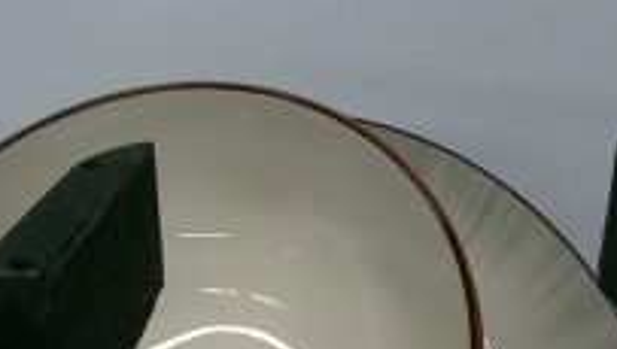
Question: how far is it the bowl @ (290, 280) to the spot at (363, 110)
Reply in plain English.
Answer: The direct distance between the bowl @ (290, 280) and the spot at (363, 110) works out to 8.0cm.

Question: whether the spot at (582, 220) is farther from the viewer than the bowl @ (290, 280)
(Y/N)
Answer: Y

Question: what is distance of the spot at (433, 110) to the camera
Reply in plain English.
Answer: The image puts the spot at (433, 110) at a depth of 22.6cm.

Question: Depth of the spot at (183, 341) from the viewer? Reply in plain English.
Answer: The range from the camera to the spot at (183, 341) is 17.9cm.

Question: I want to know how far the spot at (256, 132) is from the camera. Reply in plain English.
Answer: The distance between the lens and the spot at (256, 132) is 14.9cm.

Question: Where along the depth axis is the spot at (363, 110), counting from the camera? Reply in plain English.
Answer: The spot at (363, 110) is at a depth of 22.9cm.

